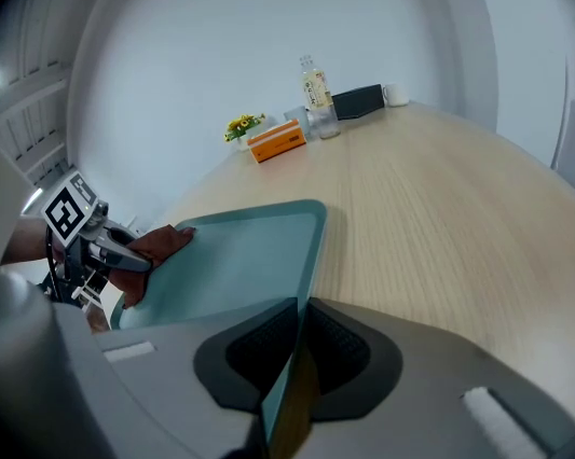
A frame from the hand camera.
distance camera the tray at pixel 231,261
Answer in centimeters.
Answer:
Its depth is about 17.7 cm.
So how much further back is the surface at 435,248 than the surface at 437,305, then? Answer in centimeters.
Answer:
I'd say 2.3 cm.
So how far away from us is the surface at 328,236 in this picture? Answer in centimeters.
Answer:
That's 15.5 cm.
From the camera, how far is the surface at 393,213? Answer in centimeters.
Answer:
Around 13.8 cm.
